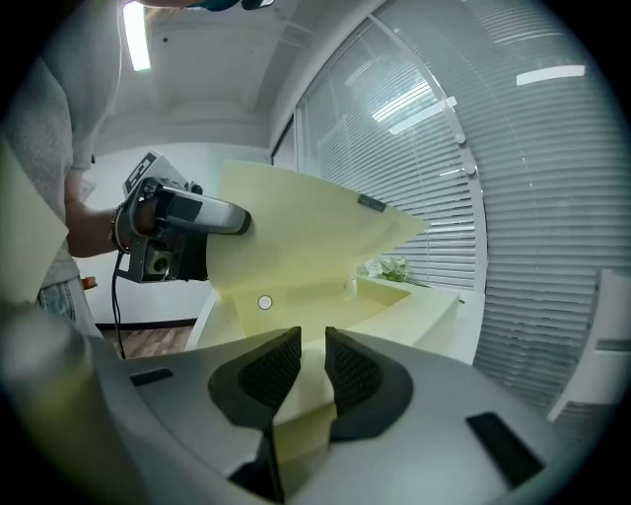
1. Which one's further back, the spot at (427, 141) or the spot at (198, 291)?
The spot at (198, 291), by depth.
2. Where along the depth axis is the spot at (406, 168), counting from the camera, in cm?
It's roughly 46.0 cm from the lens.
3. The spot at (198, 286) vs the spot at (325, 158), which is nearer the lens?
It looks like the spot at (325, 158) is nearer.
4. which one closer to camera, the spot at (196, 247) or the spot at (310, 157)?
The spot at (196, 247).
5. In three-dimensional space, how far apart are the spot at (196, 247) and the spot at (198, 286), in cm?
I get 204.2 cm.
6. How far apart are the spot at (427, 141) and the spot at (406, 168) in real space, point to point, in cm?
They're about 12.4 cm apart.
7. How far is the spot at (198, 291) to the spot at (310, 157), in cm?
Straight line: 199.6 cm.
